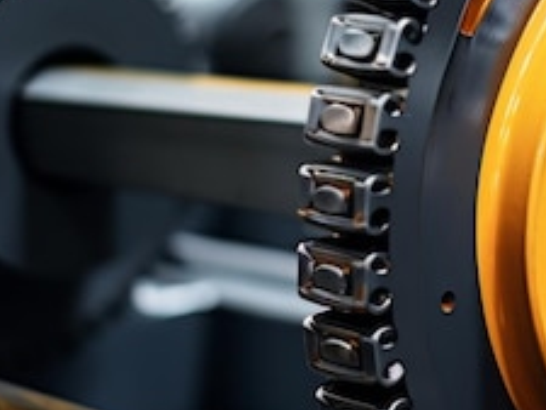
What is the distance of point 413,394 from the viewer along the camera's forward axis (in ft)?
3.08

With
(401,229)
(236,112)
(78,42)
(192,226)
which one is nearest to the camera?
(401,229)

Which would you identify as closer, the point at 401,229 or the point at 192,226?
the point at 401,229

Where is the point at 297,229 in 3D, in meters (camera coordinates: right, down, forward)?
(0.03, 0.03, 2.17)

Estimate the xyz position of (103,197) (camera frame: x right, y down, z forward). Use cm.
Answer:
(-16, -1, 160)

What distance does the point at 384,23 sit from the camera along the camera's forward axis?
92cm

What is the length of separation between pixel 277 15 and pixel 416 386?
2.07 meters

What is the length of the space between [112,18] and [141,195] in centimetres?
17

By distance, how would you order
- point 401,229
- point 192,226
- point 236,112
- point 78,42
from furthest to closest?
point 192,226 → point 78,42 → point 236,112 → point 401,229

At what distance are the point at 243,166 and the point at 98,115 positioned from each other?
196 mm

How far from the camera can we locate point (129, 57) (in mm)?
1637

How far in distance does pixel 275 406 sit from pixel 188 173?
1.60 ft

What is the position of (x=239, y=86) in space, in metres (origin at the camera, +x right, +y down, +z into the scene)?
(-0.03, -0.10, 1.41)

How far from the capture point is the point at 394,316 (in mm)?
925

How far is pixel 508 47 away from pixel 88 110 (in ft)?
1.83

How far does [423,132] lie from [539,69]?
0.12m

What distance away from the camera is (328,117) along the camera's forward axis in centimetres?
93

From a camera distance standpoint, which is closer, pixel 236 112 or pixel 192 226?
pixel 236 112

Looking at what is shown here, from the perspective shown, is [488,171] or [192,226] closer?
[488,171]

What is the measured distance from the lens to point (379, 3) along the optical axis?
922 mm

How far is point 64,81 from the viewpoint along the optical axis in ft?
5.01

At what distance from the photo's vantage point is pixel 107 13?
5.28 ft

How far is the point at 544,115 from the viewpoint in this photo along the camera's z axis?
3.25ft
